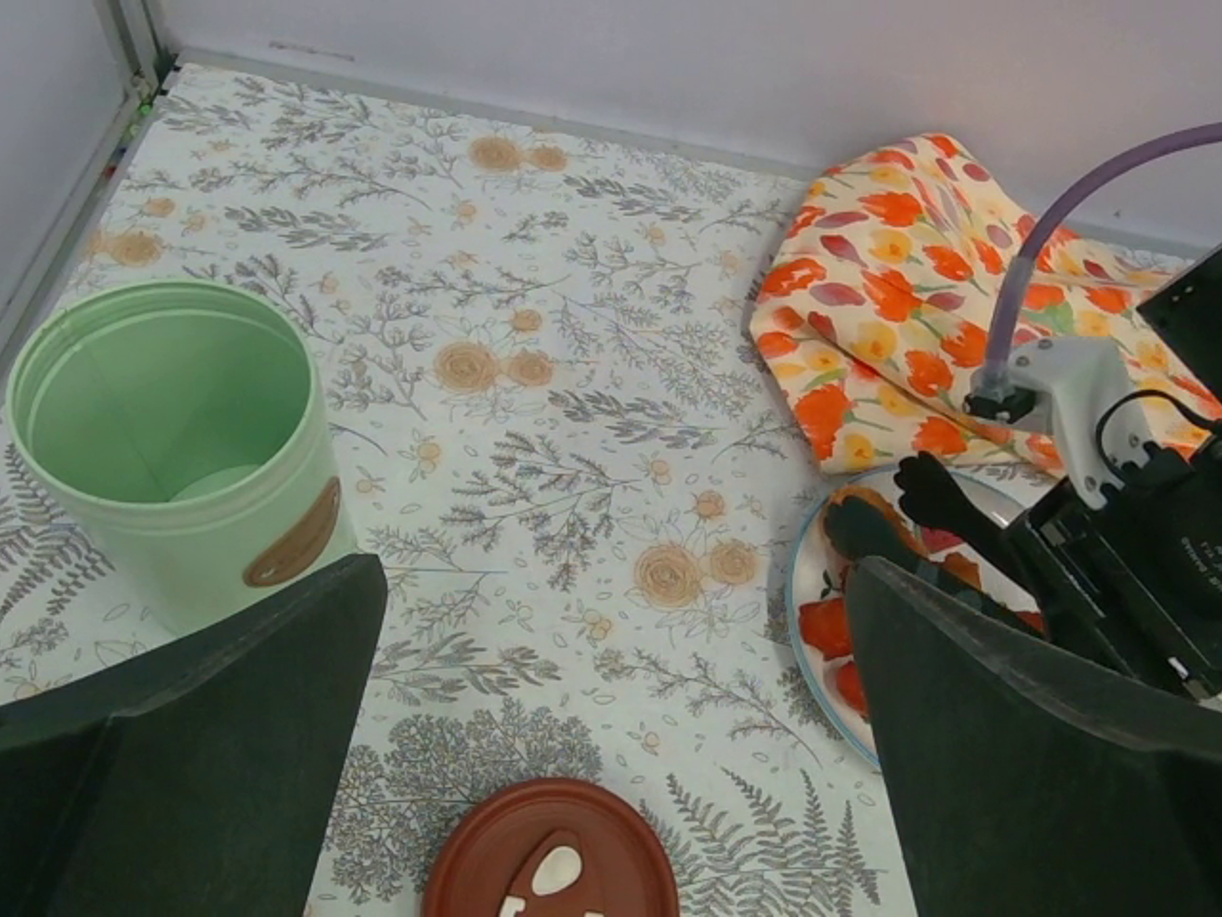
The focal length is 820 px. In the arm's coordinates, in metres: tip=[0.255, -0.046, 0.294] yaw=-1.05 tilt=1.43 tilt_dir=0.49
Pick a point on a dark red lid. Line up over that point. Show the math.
Dark red lid: at (548, 877)
Spot straight below the gripper: (519, 812)
Error right in the image ≈ 0.015 m
Error up in the image ≈ -0.027 m
Image right, in the arm's axes = (cos(yaw), sin(yaw)) = (cos(-1.05), sin(-1.05)) = (0.498, -0.867)
Image up, in the arm's axes = (-sin(yaw), cos(yaw)) = (0.867, 0.498)
Move = error right * image right + error up * image up = 0.015 * (0.498, -0.867) + (-0.027) * (0.867, 0.498) = (-0.016, -0.026) m
New position = tip + move = (0.255, -0.046) + (-0.016, -0.026) = (0.239, -0.072) m
Distance to move = sqrt((-0.016)^2 + (-0.026)^2) = 0.031 m
Lined up before the move (within 0.02 m)? 0.031 >= 0.02, so no
